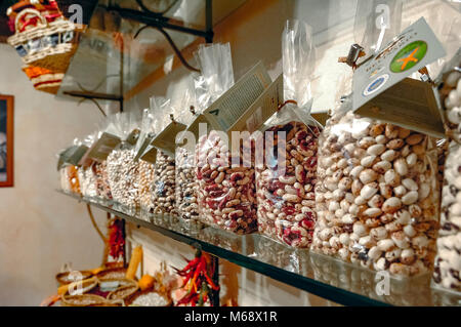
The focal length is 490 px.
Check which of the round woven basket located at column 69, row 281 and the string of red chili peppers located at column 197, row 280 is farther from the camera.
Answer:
The round woven basket is the more distant one.
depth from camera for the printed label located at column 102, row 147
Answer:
1343 mm from the camera.
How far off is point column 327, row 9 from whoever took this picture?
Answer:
Close to 941 mm.
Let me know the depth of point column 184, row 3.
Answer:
About 1197 mm from the camera.
